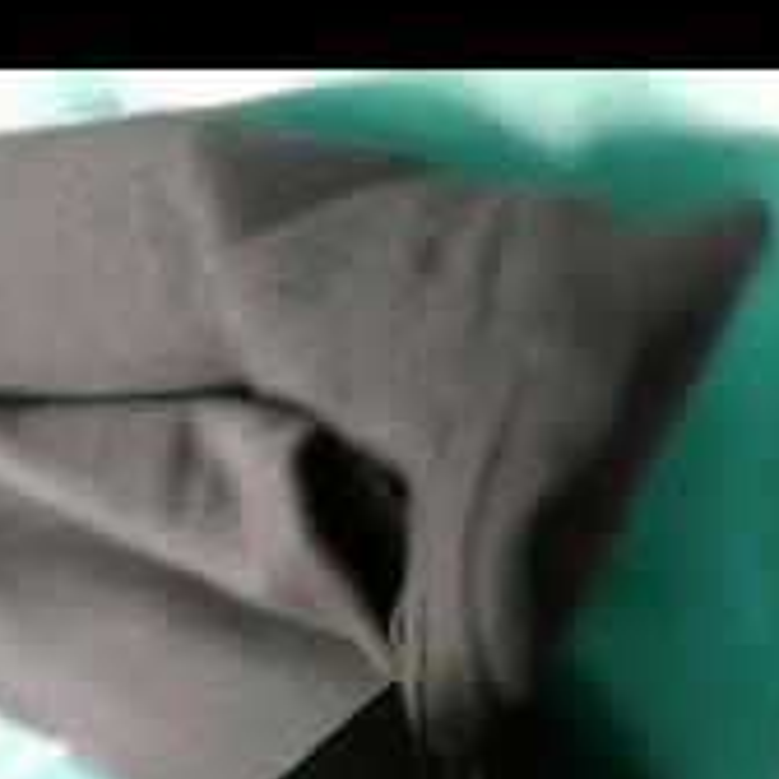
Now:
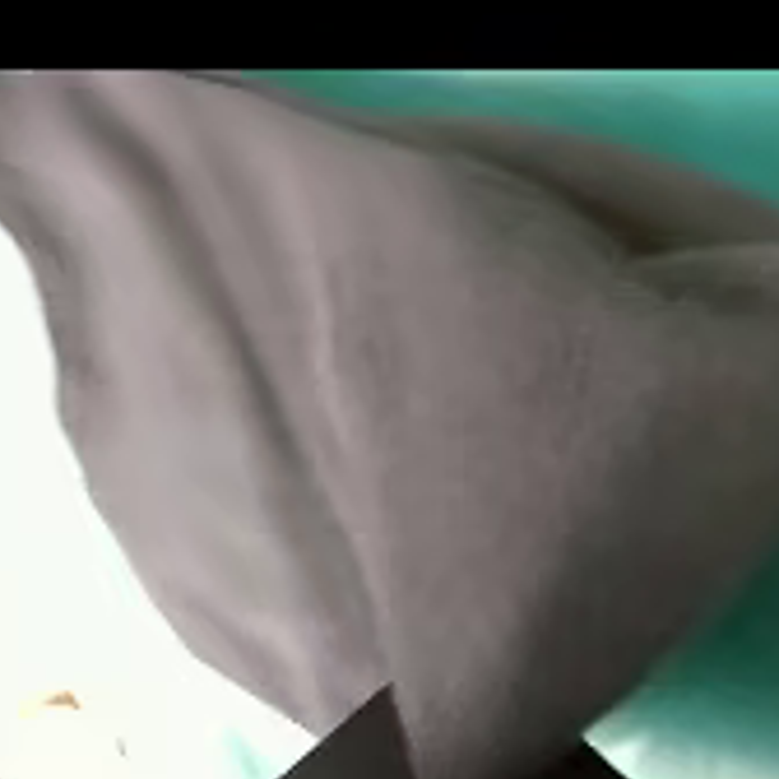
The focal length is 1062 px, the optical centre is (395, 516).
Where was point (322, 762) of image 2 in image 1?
on the gripper
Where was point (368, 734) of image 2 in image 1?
on the gripper
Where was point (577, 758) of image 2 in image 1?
on the gripper
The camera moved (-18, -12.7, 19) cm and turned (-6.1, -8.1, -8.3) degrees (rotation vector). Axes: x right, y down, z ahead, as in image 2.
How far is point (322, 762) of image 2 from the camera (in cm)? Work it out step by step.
Same point in image 1: it moves with the camera, so can't triangulate
Depth by eye ≈ 12.2 cm
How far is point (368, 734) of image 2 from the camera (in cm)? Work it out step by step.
Same point in image 1: it moves with the camera, so can't triangulate
Depth by eye ≈ 13.2 cm
